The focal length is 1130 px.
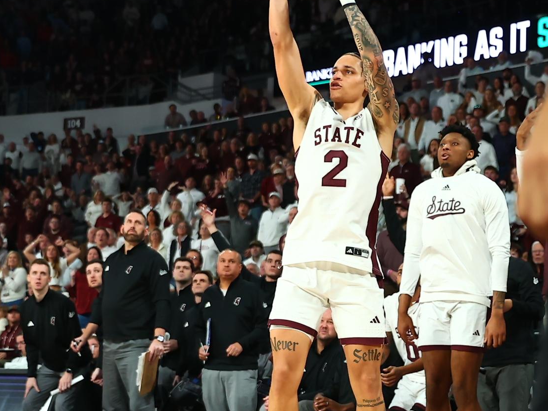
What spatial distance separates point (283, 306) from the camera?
596 centimetres

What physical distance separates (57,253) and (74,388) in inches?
222

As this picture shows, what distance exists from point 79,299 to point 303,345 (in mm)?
9734

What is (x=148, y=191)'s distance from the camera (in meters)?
19.5

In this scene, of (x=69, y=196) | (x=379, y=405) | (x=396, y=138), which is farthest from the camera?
(x=69, y=196)

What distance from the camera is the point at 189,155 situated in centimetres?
2076

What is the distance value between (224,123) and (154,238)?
7.09 meters

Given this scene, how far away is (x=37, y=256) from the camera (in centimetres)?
1287

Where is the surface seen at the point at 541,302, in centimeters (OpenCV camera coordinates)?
(199, 72, 830)

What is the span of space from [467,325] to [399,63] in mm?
14439

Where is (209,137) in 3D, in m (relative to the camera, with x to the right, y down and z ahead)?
(-1.23, -1.28, 21.66)

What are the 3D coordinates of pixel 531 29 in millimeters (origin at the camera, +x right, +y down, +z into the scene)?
(4300, -2931, 18741)

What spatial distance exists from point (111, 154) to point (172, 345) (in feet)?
44.2

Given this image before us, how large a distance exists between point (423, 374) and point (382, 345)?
244 cm

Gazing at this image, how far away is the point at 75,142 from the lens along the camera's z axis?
83.6 ft

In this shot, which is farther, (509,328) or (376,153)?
(509,328)

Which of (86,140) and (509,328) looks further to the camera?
(86,140)

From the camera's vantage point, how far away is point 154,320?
10.4 meters

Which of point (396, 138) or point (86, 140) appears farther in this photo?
point (86, 140)

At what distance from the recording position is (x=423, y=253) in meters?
7.83

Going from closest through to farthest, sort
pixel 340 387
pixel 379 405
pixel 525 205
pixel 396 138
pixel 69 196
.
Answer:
pixel 525 205
pixel 379 405
pixel 340 387
pixel 396 138
pixel 69 196

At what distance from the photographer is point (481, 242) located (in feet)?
25.0

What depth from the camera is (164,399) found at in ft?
35.5
